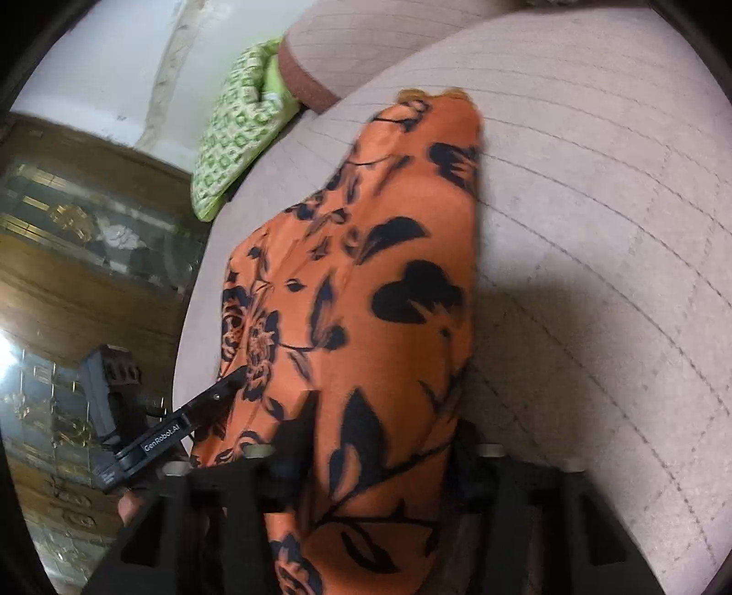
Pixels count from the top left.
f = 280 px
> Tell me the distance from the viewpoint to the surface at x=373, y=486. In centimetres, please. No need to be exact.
About 7 centimetres.
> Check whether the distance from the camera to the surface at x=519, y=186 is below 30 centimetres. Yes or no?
Yes.
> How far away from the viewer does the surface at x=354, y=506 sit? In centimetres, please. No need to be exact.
About 7 centimetres.
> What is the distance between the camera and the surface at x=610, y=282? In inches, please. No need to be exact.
About 4 inches.
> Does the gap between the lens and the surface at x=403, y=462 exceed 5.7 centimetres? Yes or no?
Yes.
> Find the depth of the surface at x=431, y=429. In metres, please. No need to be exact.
About 0.08 metres.
